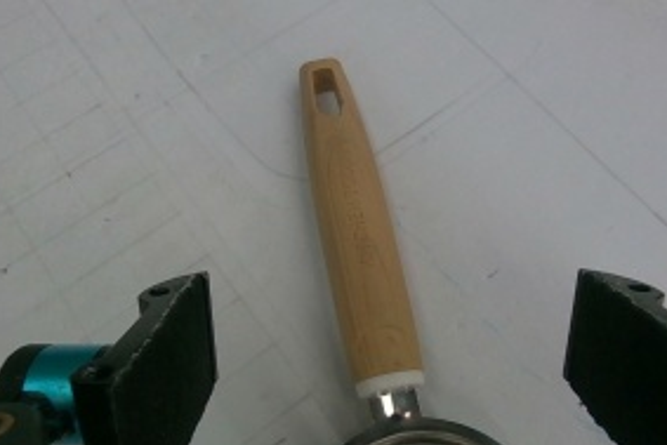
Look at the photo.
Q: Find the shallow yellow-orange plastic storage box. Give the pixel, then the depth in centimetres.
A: Not visible.
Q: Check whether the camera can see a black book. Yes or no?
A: No.
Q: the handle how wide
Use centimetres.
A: 2.3 centimeters.
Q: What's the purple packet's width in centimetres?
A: Not in this picture.
